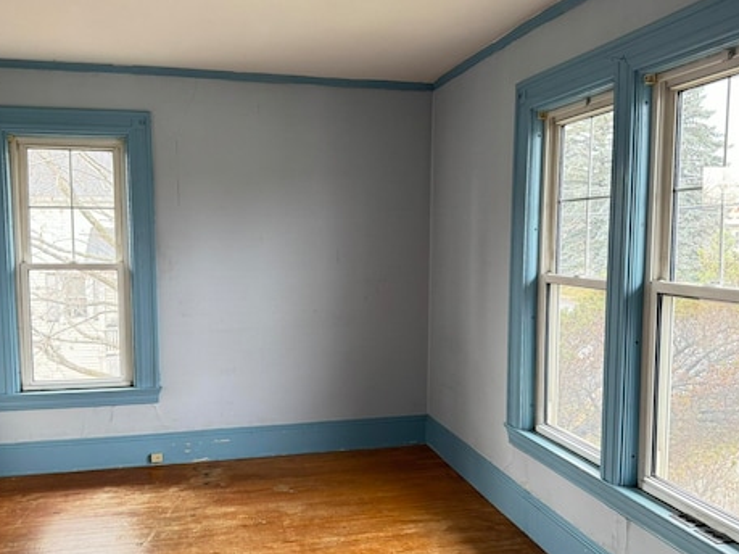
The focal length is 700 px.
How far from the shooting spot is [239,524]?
3.61 metres

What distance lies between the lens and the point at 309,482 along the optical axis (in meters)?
4.22

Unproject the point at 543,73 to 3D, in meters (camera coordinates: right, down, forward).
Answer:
(0.81, -0.95, 3.31)

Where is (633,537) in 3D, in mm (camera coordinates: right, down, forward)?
(1026, 1011, 2679)

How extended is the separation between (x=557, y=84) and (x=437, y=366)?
2233 mm

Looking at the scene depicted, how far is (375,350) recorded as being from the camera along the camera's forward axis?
16.0ft

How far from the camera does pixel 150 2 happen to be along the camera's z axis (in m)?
3.16

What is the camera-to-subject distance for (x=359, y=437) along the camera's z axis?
487cm

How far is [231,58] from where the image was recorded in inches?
164

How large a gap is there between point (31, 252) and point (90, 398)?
98 centimetres

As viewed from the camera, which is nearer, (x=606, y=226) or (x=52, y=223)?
(x=606, y=226)

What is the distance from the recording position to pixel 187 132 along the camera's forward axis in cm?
446

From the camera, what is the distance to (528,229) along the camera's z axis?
137 inches

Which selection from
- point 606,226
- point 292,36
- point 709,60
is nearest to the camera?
point 709,60

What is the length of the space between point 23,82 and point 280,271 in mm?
1910

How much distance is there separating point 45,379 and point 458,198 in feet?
9.35

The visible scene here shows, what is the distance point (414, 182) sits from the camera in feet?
15.9

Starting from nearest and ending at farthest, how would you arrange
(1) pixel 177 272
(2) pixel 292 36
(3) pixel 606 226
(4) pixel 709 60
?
(4) pixel 709 60
(3) pixel 606 226
(2) pixel 292 36
(1) pixel 177 272

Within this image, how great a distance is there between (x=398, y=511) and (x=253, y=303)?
1688 mm

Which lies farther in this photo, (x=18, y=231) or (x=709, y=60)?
(x=18, y=231)

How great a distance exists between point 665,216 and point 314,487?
8.39 ft

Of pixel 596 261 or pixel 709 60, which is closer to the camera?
pixel 709 60

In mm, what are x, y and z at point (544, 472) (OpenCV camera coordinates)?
(845, 942, 3330)
